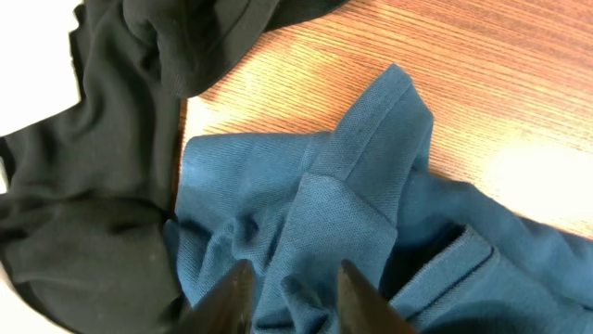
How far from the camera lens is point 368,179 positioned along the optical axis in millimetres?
144

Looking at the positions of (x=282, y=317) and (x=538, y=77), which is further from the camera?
(x=538, y=77)

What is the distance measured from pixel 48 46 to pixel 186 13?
81mm

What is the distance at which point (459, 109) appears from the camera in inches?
7.61

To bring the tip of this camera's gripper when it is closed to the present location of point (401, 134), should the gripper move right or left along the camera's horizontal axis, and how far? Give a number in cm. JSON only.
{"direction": "right", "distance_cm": 5.5}

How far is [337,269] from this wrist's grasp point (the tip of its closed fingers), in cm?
5.3

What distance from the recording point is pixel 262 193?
7.07 inches

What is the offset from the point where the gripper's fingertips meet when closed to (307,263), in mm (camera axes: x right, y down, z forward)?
(6, 11, 46)

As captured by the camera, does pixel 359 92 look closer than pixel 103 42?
No

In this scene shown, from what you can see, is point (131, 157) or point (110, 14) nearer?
point (110, 14)

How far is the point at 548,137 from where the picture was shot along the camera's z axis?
0.661ft

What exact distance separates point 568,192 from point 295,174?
0.654 feet

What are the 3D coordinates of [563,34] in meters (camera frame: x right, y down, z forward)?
(0.168, -0.084, 0.188)

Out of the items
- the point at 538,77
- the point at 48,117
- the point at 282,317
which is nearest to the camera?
the point at 282,317

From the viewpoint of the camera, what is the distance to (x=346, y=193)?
141 millimetres

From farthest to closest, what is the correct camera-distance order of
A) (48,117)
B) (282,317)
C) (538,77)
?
(538,77) → (48,117) → (282,317)

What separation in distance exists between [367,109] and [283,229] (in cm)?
7.4

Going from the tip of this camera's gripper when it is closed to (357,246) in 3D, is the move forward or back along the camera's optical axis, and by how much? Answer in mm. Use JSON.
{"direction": "forward", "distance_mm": 43}

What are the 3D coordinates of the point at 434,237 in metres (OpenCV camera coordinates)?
(0.077, 0.039, 0.169)

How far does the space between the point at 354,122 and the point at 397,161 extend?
29 millimetres

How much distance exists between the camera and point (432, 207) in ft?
0.545

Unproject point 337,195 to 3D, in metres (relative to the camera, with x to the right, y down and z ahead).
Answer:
(0.019, 0.013, 0.141)

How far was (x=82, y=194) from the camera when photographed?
17.5 cm

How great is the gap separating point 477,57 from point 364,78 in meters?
0.073

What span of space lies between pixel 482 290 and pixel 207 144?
173 millimetres

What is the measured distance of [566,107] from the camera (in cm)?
19.8

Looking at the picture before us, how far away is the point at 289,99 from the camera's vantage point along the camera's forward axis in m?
0.185
